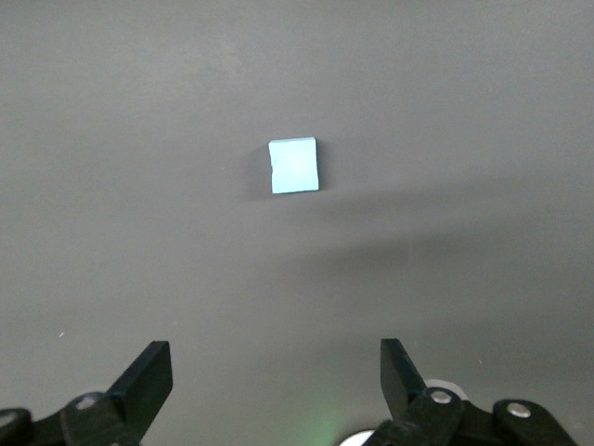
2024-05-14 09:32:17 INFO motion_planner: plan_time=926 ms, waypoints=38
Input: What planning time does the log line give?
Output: The log line gives a planning time of 926 ms.
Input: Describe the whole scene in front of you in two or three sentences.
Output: A small, pale blue block sits on a plain grey surface, with soft shadows around it. Two black gripper fingers with metal screws reach in from the bottom left and bottom right. Nothing is held between the fingers.
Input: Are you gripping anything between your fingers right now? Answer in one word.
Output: No
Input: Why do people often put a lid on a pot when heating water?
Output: A lid keeps heat and steam in, so the water boils sooner.
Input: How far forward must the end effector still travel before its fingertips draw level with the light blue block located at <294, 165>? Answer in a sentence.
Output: The axial distance from the jaws to the light blue block located at <294, 165> is 301 mm.
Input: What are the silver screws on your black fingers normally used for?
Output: Screws are normally used to fasten parts firmly together.
